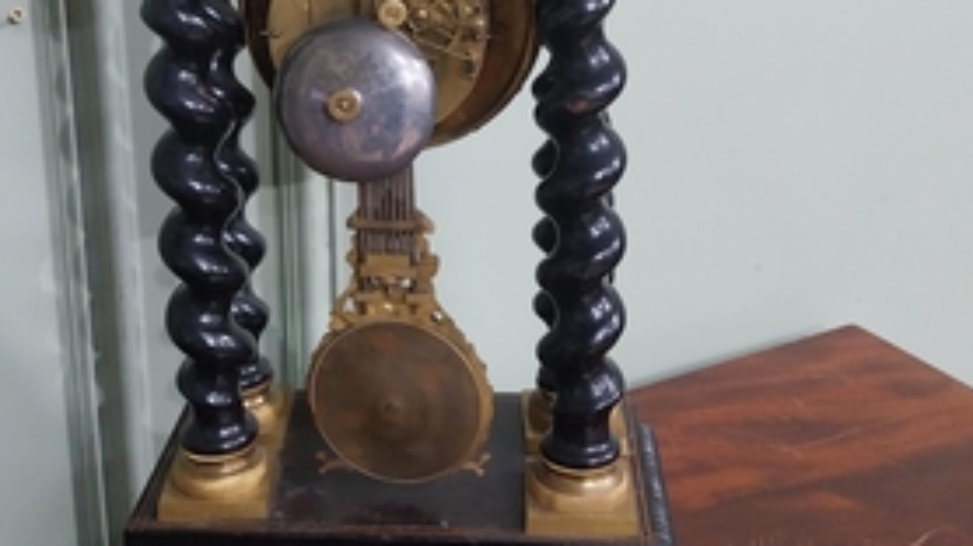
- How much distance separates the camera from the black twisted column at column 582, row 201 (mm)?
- around 651mm
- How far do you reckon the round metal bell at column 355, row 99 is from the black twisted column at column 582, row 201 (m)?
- around 0.109m
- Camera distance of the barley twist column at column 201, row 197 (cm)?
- around 65.5cm
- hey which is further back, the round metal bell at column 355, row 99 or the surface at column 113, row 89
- the surface at column 113, row 89
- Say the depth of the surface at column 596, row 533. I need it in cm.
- around 65.2cm
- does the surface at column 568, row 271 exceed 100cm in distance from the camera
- no
